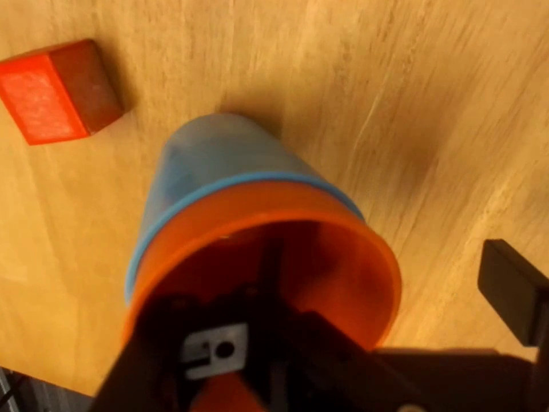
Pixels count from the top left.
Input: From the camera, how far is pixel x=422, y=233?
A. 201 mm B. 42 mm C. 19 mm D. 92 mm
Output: A
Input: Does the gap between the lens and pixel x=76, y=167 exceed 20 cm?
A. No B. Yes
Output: B
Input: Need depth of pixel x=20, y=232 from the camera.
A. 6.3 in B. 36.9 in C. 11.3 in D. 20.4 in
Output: C
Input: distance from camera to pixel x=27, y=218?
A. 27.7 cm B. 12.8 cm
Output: A
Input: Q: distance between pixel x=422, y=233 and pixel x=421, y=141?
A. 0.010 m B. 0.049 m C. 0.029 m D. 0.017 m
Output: B
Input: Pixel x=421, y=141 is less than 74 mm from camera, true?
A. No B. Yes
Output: A
